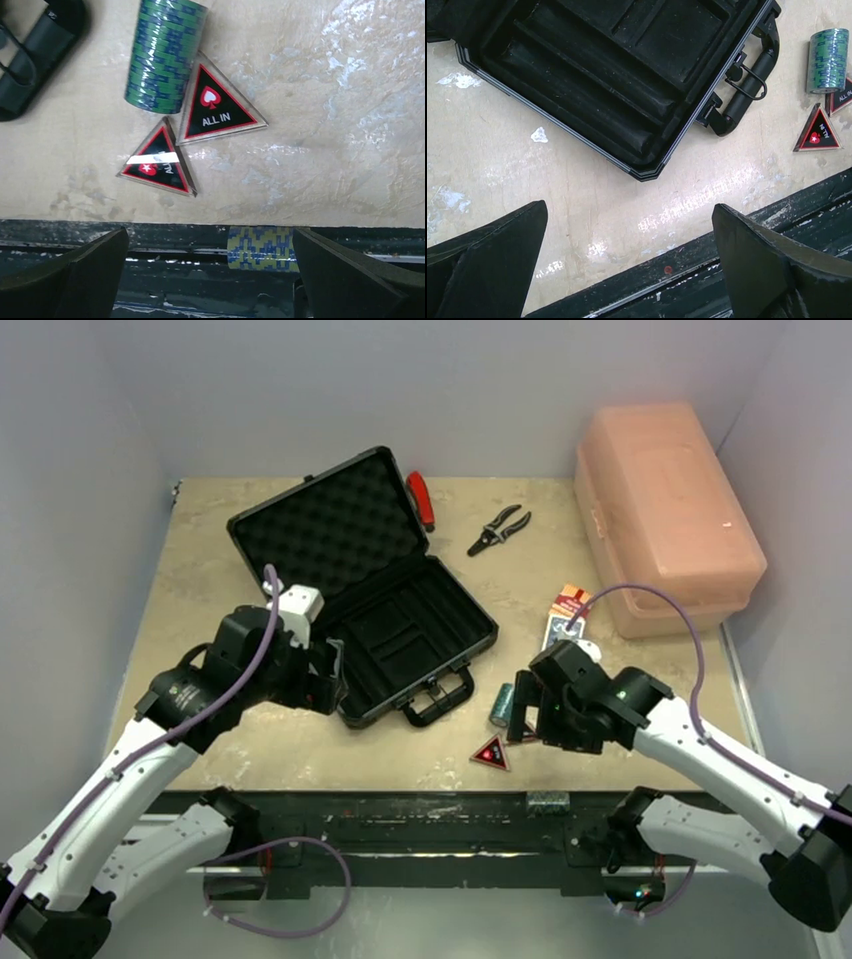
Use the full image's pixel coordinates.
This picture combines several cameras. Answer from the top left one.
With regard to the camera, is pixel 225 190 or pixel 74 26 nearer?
pixel 74 26

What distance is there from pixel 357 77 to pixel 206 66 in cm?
9.9

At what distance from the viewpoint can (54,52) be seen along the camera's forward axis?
0.203 m

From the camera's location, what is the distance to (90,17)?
206 millimetres

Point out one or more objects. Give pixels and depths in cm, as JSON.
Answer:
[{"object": "yellow-blue chip roll", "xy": [262, 247], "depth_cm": 22.9}, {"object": "teal chip roll", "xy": [164, 56], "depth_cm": 17.0}]

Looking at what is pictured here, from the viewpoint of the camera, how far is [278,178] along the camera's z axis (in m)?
0.223

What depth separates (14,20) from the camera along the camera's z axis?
0.212 metres

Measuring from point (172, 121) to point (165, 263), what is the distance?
14.1cm

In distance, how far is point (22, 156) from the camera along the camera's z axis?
268mm

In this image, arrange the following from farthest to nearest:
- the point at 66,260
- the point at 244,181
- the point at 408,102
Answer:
the point at 244,181 > the point at 408,102 > the point at 66,260

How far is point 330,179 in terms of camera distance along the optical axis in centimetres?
21.5

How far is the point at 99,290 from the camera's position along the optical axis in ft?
0.353

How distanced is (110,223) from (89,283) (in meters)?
0.189

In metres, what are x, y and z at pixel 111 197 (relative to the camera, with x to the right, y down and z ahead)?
(-0.093, 0.036, 0.265)

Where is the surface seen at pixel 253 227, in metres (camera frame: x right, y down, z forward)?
(0.035, 0.058, 0.243)

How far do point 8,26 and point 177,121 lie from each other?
143 millimetres

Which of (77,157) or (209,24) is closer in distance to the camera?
(209,24)

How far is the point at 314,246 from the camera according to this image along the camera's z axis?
0.116m
